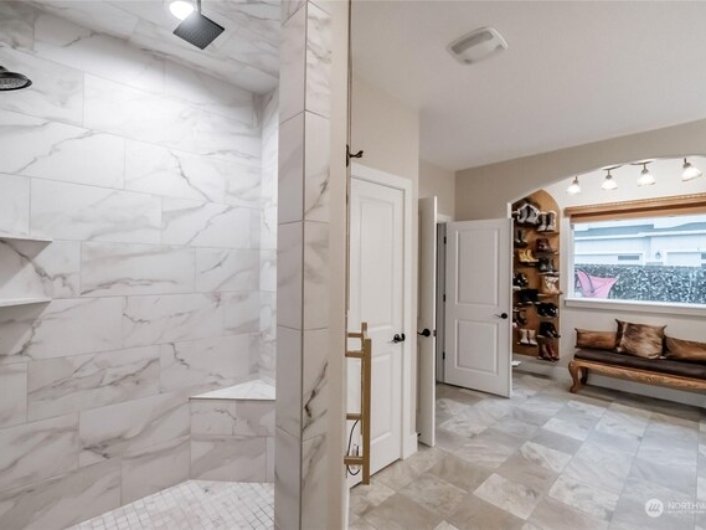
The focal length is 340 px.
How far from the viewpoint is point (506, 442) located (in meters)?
2.90

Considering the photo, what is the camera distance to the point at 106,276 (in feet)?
6.23

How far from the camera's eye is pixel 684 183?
4.06 m

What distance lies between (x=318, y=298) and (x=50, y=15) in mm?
2193

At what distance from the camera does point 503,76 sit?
2.41m

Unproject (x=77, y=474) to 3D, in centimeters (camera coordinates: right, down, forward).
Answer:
(-151, 115, 177)

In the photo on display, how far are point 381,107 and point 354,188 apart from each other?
0.76 metres

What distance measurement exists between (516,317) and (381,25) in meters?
4.35

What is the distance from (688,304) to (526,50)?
12.5ft

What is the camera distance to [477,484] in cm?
232

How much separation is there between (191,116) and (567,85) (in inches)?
106

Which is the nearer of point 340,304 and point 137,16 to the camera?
point 340,304

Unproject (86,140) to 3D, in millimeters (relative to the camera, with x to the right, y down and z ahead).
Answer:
(-1507, -699, 1831)

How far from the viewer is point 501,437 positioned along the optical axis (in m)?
2.98

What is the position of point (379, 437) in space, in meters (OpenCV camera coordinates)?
(0.18, 1.26, 2.46)

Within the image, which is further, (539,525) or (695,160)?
(695,160)

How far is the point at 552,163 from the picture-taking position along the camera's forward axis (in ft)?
12.6

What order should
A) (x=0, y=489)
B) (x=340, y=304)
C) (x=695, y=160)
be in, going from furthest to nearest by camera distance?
(x=695, y=160), (x=0, y=489), (x=340, y=304)

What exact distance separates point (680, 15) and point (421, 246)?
2.00m

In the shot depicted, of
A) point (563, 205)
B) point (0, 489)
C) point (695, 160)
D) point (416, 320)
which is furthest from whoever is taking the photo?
point (563, 205)

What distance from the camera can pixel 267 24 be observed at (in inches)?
73.2

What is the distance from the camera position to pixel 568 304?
4795 millimetres

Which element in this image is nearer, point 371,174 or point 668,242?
point 371,174
